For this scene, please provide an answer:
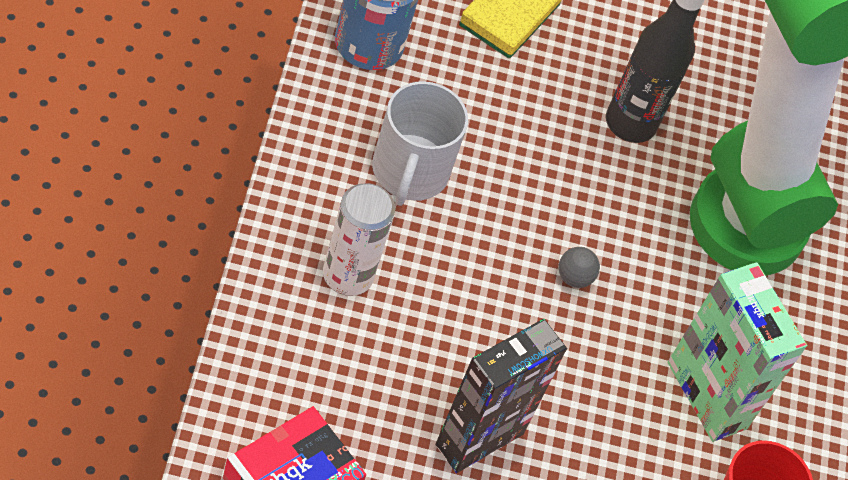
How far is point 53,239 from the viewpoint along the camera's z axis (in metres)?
2.701

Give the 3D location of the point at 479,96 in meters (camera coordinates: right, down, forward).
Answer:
(0.061, -0.157, 2.109)

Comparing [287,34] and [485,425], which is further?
[287,34]

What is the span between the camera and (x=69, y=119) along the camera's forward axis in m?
2.812

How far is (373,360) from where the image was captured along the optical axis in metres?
1.910

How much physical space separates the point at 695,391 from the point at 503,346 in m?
0.287

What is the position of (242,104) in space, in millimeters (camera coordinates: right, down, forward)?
(-272, -203, 2883)

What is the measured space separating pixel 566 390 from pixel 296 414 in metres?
0.276

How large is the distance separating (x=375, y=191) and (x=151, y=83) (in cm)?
109.6

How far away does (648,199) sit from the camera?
2077 millimetres

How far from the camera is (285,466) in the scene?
1.780 metres

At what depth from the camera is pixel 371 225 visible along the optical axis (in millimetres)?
1835

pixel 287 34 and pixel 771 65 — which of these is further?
pixel 287 34

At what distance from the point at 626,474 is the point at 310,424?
323 millimetres

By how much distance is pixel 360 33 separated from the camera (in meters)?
2.047

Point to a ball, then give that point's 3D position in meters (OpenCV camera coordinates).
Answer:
(579, 267), at (0.159, 0.028, 1.967)

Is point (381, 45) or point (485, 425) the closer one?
point (485, 425)

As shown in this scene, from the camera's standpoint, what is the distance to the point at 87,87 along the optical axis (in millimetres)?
2848
